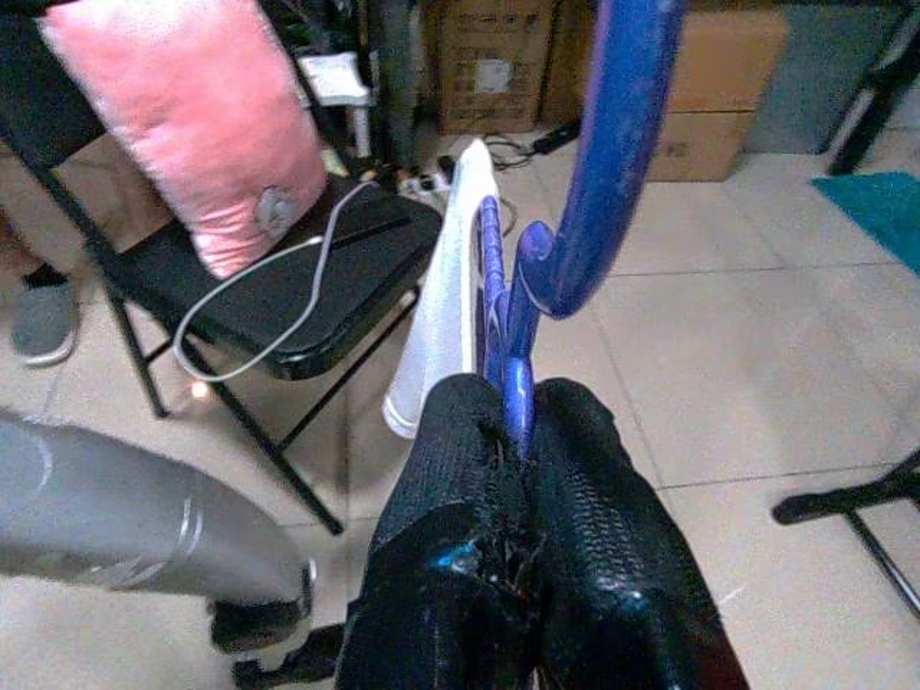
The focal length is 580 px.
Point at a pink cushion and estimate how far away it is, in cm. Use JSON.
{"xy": [187, 78], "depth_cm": 68.8}
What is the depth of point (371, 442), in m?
1.120
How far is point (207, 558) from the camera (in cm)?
46.1
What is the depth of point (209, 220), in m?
0.782
